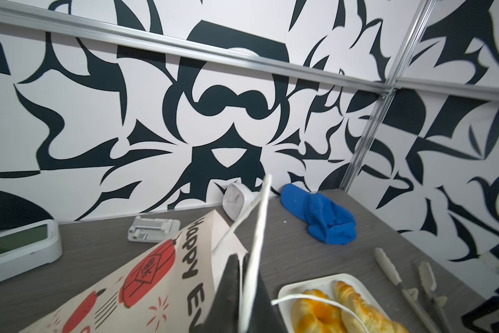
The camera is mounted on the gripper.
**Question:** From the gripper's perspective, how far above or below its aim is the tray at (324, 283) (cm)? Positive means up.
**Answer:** -34.2

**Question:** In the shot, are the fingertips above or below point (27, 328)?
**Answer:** above

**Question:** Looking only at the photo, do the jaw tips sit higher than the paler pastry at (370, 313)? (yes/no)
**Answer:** yes

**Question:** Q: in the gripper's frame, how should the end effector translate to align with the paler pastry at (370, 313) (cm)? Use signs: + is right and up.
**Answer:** (+20.7, -24.6)

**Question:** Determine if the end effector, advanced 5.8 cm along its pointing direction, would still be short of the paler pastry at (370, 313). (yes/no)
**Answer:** yes

